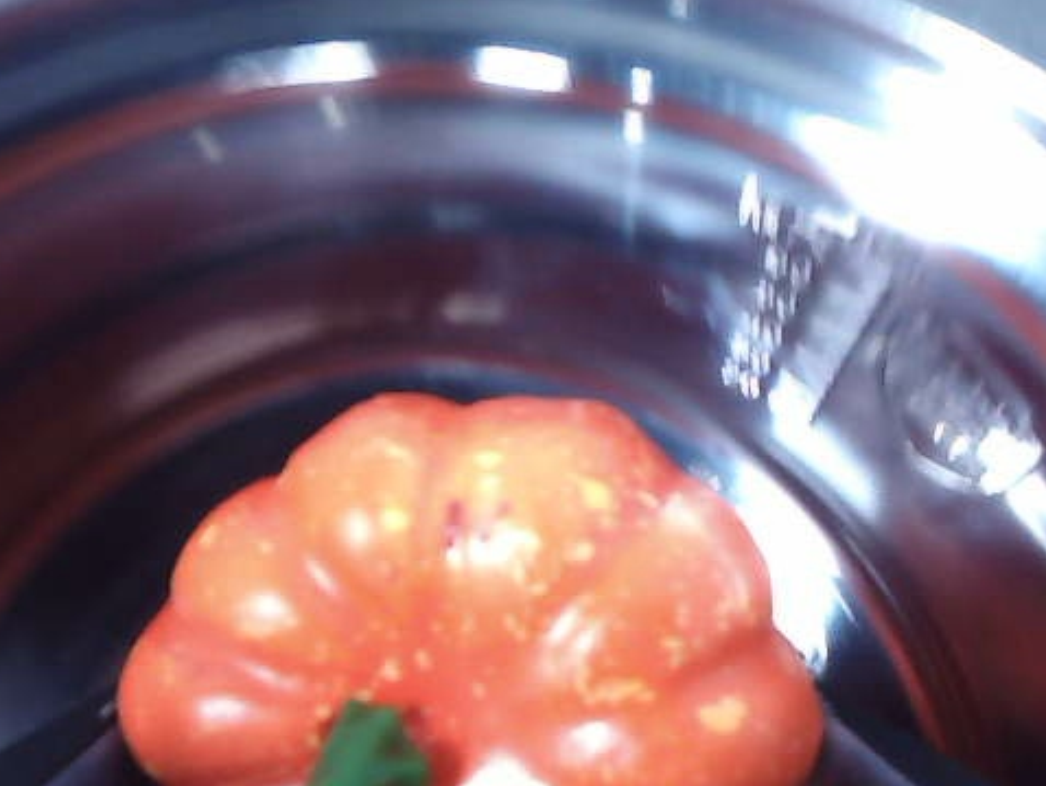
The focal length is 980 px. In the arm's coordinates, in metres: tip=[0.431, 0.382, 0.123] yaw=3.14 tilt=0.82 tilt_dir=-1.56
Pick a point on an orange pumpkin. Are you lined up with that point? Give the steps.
Orange pumpkin: pixel (478, 684)
Going straight down, the gripper lands at: (472, 695)
Offset right in the picture ≈ 0.001 m
Offset up in the picture ≈ -0.007 m
Picture right, in the arm's axes = (cos(yaw), sin(yaw)) = (cos(3.14), sin(3.14)) = (-1.000, 0.002)
Picture up, in the arm's axes = (-sin(yaw), cos(yaw)) = (-0.002, -1.000)
Move = offset right × picture right + offset up × picture up = 0.001 × (-1.000, 0.002) + (-0.007) × (-0.002, -1.000) = (-0.001, 0.007) m
Target = tip + move = (0.431, 0.382) + (-0.001, 0.007) = (0.430, 0.389) m
Distance to move = √((-0.001)² + 0.007²) = 0.007 m
Lined up (within 0.02 m)? 0.007 < 0.02, so yes
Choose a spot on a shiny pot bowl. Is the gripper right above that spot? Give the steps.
Shiny pot bowl: pixel (414, 180)
Going straight down, the gripper lands at: (472, 695)
Offset right in the picture ≈ -0.010 m
Offset up in the picture ≈ 0.080 m
Picture right, in the arm's axes = (cos(yaw), sin(yaw)) = (cos(3.14), sin(3.14)) = (-1.000, 0.002)
Picture up, in the arm's axes = (-sin(yaw), cos(yaw)) = (-0.002, -1.000)
Move = offset right × picture right + offset up × picture up = -0.010 × (-1.000, 0.002) + 0.080 × (-0.002, -1.000) = (0.010, -0.080) m
Target = tip + move = (0.431, 0.382) + (0.010, -0.080) = (0.441, 0.302) m
Distance to move = √(0.010² + (-0.080)²) = 0.081 m
Lined up (within 0.02 m)? 0.081 ≥ 0.02, so no
